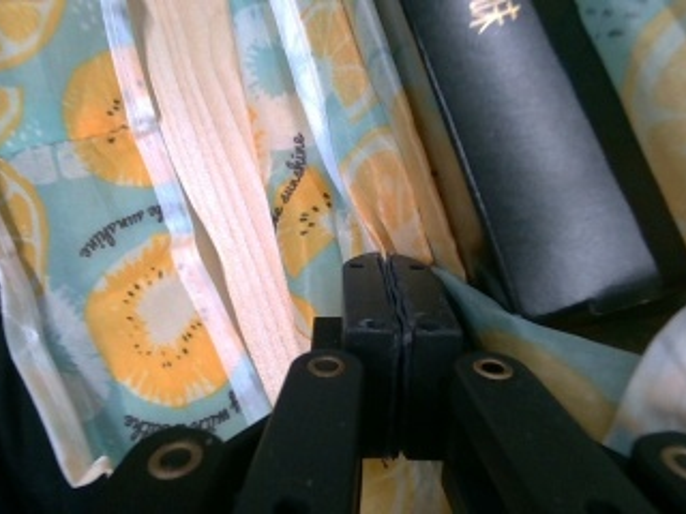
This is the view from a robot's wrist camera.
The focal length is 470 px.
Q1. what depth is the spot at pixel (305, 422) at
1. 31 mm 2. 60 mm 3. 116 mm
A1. 2.

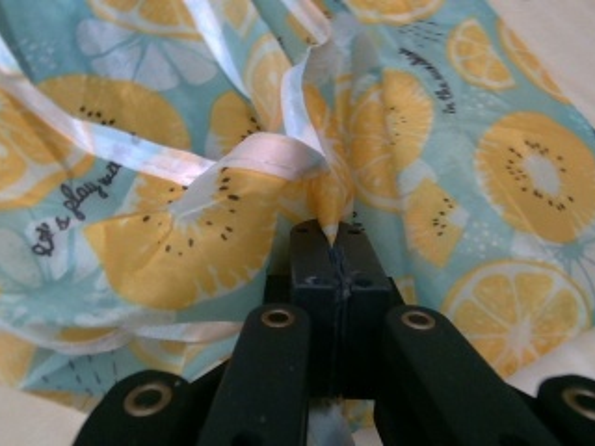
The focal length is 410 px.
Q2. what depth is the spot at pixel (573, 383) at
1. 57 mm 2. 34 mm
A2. 1.

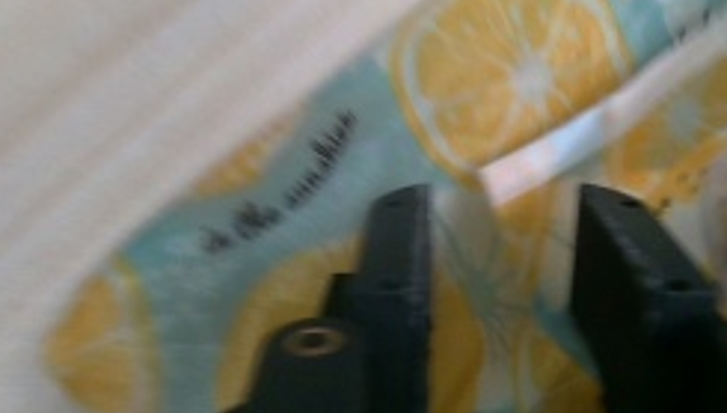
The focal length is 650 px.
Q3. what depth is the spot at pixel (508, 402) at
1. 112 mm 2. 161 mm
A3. 1.

